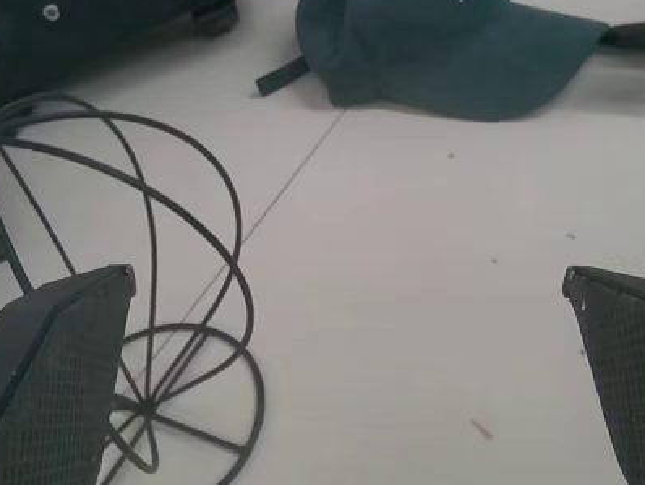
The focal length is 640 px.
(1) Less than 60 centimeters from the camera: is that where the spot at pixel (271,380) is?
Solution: Yes.
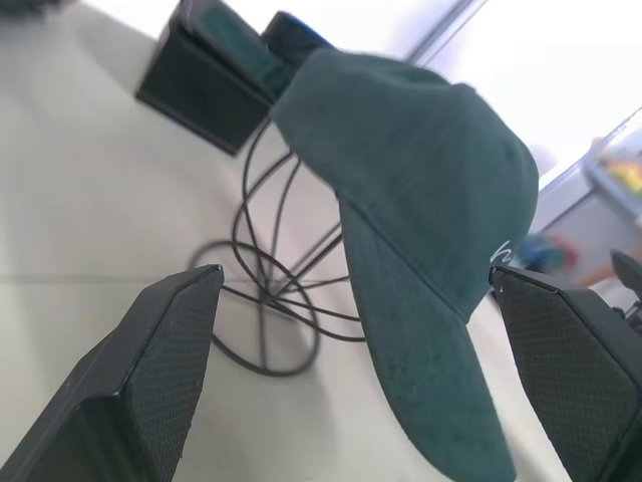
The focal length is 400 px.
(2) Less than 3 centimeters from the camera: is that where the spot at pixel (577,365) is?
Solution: No.
